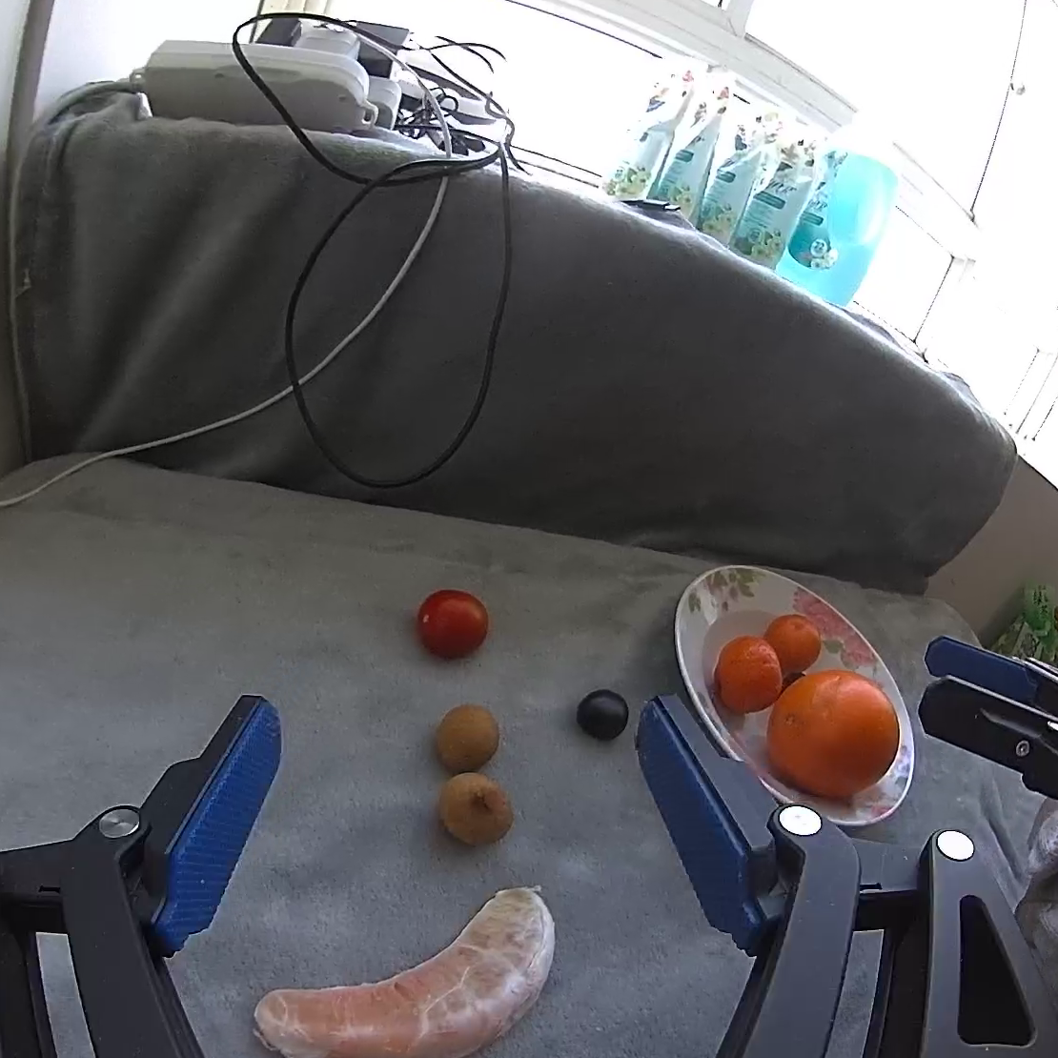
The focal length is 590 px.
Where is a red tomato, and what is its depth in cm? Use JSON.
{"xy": [452, 618], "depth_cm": 26.1}
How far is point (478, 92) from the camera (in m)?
0.654
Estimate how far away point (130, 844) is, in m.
0.065
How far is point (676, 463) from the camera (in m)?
0.366
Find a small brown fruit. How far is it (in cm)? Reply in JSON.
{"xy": [473, 806], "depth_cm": 19.4}
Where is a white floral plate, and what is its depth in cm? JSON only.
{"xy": [733, 600], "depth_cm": 32.6}
